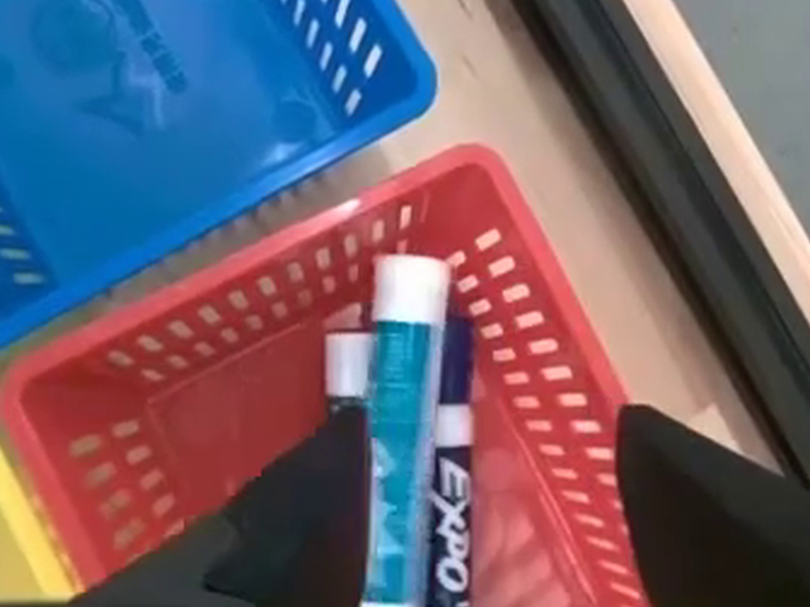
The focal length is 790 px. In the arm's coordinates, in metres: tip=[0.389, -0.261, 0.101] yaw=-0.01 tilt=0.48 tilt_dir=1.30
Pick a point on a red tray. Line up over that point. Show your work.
Red tray: pixel (245, 402)
Where the gripper would land: (415, 407)
Error right in the picture ≈ -0.042 m
Error up in the picture ≈ 0.001 m
Picture right, in the arm's axes = (cos(yaw), sin(yaw)) = (cos(-0.01), sin(-0.01)) = (1.000, -0.010)
Picture up, in the arm's axes = (-sin(yaw), cos(yaw)) = (0.010, 1.000)
Move = error right × picture right + error up × picture up = -0.042 × (1.000, -0.010) + 0.001 × (0.010, 1.000) = (-0.042, 0.001) m
Goal = tip + move = (0.389, -0.261) + (-0.042, 0.001) = (0.347, -0.260) m
Distance to move = √((-0.042)² + 0.001²) = 0.042 m
Lined up already (within 0.02 m)? 0.042 ≥ 0.02, so no
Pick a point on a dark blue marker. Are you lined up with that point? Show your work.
Dark blue marker: pixel (450, 492)
Where the gripper would land: (415, 407)
Error right in the picture ≈ 0.010 m
Error up in the picture ≈ -0.021 m
Picture right, in the arm's axes = (cos(yaw), sin(yaw)) = (cos(-0.01), sin(-0.01)) = (1.000, -0.010)
Picture up, in the arm's axes = (-sin(yaw), cos(yaw)) = (0.010, 1.000)
Move = error right × picture right + error up × picture up = 0.010 × (1.000, -0.010) + (-0.021) × (0.010, 1.000) = (0.010, -0.021) m
Goal = tip + move = (0.389, -0.261) + (0.010, -0.021) = (0.399, -0.282) m
Distance to move = √(0.010² + (-0.021)²) = 0.023 m
Lined up (within 0.02 m)? 0.023 ≥ 0.02, so no
